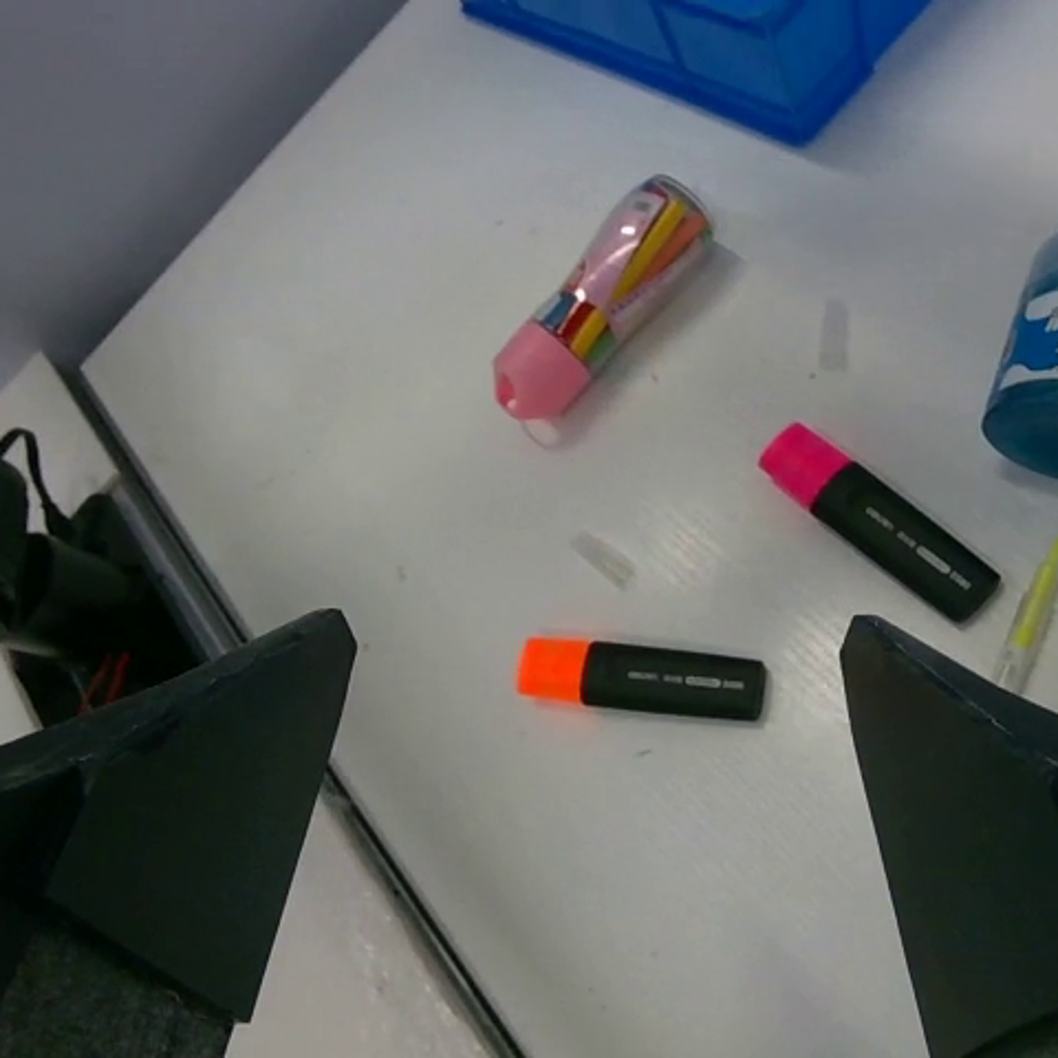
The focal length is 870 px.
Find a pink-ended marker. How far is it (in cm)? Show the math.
Pixel: (876, 519)
Opposite edges: (774, 441), (985, 604)
Apparent span = sqrt((985 - 774)^2 + (604 - 441)^2) = 267 px
Real span: about 10.5 cm
Depth = focal length * real span / apparent span = 870 * 10.5 / 267 = 34.2 cm
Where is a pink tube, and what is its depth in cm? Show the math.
Pixel: (602, 296)
Opposite edges: (503, 408), (693, 194)
Apparent span = sqrt((693 - 503)^2 + (408 - 194)^2) = 286 px
Real span: about 13.5 cm
Depth = focal length * real span / apparent span = 870 * 13.5 / 286 = 41.1 cm
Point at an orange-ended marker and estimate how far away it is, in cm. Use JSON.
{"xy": [640, 679], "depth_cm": 34.5}
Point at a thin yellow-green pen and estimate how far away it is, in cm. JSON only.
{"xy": [1034, 611], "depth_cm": 30.2}
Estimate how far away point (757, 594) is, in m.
0.354
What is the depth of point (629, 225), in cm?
40.6
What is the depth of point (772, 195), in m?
0.435
